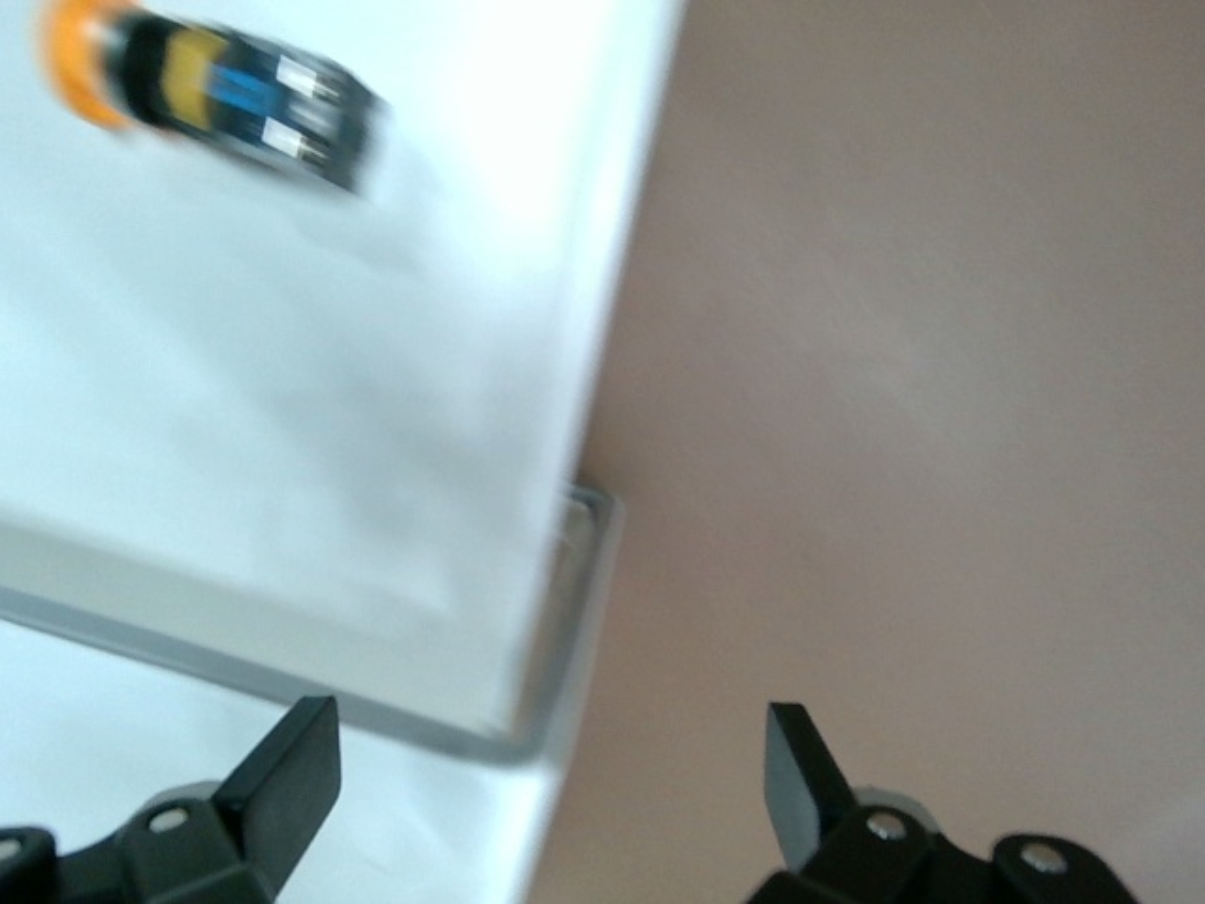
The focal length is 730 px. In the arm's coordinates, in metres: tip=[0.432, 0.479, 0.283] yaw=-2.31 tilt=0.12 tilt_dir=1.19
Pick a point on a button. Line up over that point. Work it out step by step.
Button: at (209, 85)
Going straight down, the gripper lands at: (638, 478)
Gap right in the image ≈ -0.094 m
Gap up in the image ≈ 0.150 m
Image right, in the arm's axes = (cos(yaw), sin(yaw)) = (cos(-2.31), sin(-2.31)) = (-0.674, -0.739)
Image up, in the arm's axes = (-sin(yaw), cos(yaw)) = (0.739, -0.674)
Move = gap right × image right + gap up × image up = -0.094 × (-0.674, -0.739) + 0.150 × (0.739, -0.674) = (0.174, -0.032) m
New position = tip + move = (0.432, 0.479) + (0.174, -0.032) = (0.606, 0.447) m
Length of the move = √(0.174² + (-0.032)²) = 0.177 m
Lined up before the move (within 0.02 m)? 0.177 ≥ 0.02, so no
